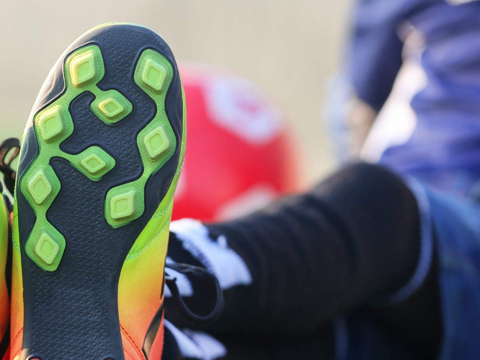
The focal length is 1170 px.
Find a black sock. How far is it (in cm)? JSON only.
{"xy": [318, 253], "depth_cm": 67.6}
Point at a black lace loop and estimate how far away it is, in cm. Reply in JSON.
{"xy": [180, 300], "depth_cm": 61.9}
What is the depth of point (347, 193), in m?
0.71
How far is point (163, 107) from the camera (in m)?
0.57
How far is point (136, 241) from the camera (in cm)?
57.5
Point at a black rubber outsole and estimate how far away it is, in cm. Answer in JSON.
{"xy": [89, 236], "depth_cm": 56.9}
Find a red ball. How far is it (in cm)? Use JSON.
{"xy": [232, 148], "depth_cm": 117.3}
